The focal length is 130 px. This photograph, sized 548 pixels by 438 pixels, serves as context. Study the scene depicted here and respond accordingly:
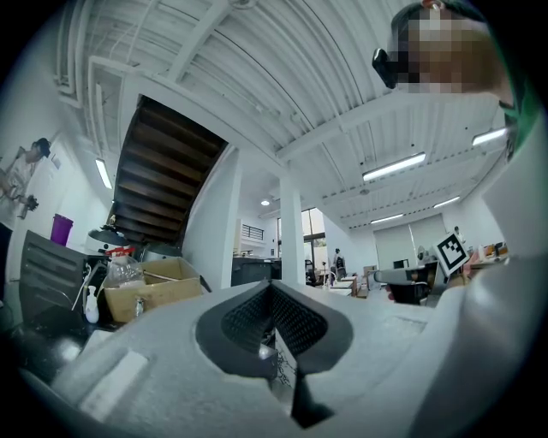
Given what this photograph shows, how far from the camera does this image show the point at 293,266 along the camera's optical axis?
1.56 meters

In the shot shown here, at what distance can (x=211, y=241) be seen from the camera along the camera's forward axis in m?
1.36

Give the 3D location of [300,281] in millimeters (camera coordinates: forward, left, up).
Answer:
(1511, -365, -809)

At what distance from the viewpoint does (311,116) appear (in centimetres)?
140.3

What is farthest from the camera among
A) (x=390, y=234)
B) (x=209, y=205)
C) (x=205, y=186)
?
(x=390, y=234)

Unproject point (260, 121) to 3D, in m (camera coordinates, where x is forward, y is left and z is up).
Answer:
(1.484, 0.148, 1.261)

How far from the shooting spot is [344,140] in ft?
5.55

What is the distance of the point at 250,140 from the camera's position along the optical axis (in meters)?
1.48

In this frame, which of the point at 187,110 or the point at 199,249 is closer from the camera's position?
the point at 187,110

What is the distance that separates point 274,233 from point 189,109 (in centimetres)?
684.5

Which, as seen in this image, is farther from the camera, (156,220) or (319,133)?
(156,220)

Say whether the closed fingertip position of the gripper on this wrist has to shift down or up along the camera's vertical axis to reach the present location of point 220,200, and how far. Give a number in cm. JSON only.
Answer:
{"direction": "up", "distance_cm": 25.2}

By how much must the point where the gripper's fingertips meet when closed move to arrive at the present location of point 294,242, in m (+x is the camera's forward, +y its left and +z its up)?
(1.547, -0.292, -0.282)

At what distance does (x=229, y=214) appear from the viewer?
4.110 ft

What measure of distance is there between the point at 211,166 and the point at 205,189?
1.945 ft

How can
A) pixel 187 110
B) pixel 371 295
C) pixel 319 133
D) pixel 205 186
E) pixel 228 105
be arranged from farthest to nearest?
pixel 371 295 → pixel 205 186 → pixel 319 133 → pixel 228 105 → pixel 187 110

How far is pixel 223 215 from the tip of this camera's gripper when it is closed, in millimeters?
1337

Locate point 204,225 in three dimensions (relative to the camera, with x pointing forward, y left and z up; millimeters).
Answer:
(1677, 940, -118)

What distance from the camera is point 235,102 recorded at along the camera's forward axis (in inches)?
47.50

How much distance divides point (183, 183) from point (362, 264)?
23.123 ft

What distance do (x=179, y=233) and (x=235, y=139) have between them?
2013 mm

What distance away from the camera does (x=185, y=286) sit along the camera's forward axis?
1.982 feet

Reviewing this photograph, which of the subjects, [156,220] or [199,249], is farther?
[156,220]

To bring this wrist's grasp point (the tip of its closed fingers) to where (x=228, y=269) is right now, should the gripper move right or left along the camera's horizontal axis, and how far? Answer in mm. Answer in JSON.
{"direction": "left", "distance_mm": 405}

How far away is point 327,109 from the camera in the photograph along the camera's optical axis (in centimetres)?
128.3

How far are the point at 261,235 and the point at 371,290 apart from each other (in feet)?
20.23

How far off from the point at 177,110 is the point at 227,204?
1226 mm
